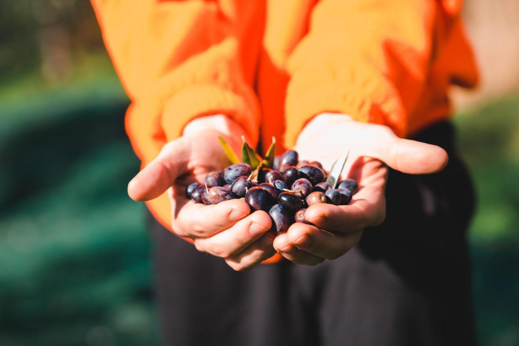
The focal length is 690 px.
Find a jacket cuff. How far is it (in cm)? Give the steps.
Pixel: (209, 106)
Edge pixels: (164, 109), (258, 108)
Span in the image = √((258 - 164)² + (109 - 108)²) = 94 px
Physical span ≈ 8.8 cm
Distance from the camera = focal length · physical span / span in the image = 690 · 8.8 / 94 = 64.6 cm
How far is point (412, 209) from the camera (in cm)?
66.1
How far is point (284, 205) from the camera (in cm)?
53.9
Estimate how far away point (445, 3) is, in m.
0.681
